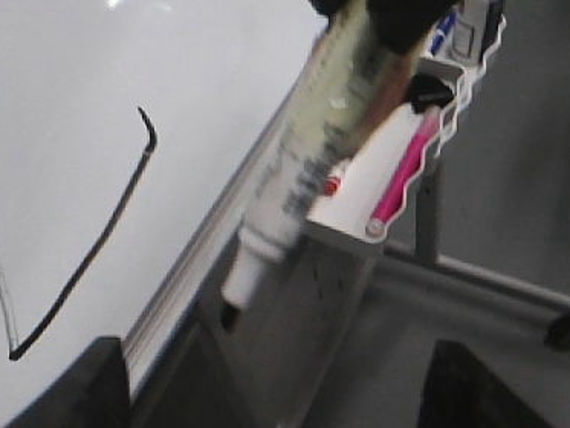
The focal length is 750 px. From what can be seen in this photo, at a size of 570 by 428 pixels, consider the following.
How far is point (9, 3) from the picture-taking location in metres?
0.339

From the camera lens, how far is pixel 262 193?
191 millimetres

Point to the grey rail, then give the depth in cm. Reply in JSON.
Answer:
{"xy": [191, 285], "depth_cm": 36.7}

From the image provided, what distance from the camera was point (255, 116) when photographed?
1.354ft

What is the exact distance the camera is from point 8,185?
1.080 feet

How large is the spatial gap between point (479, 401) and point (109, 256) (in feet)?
0.916

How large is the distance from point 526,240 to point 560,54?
0.456 m

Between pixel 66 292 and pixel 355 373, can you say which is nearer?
pixel 66 292

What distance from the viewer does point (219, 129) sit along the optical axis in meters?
0.398

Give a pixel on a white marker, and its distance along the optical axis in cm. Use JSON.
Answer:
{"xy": [298, 168], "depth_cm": 18.3}

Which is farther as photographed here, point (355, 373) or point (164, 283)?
point (355, 373)

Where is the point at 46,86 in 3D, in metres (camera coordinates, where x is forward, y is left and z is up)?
(0.344, 0.110, 0.059)

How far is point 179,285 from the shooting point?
14.42 inches

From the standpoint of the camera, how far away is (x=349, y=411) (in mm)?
1181

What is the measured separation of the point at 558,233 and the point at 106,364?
4.281 feet

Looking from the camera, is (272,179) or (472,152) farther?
(472,152)

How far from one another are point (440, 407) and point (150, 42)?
0.311 m

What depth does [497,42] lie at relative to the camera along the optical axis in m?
0.691

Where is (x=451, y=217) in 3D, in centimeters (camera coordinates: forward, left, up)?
(135.0, -29.7, -0.6)
